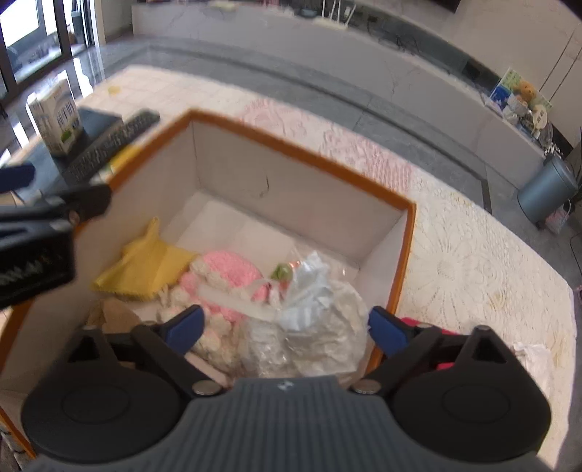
**Question:** distance camera the yellow cloth at x=146, y=269
**Answer:** ~227 mm

**Question:** I want to know how far the spot at pixel x=235, y=313 is from the camera.
**Answer:** ~226 mm

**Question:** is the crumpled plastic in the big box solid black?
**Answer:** no, the crumpled plastic is clear and whitish.

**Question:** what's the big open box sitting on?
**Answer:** a cloth-covered table

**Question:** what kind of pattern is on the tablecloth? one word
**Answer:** floral

**Question:** Estimate the extra distance from the camera to the spot at pixel x=111, y=165 compared with the orange-rimmed white box at x=285, y=187.
**Answer:** ~63 mm

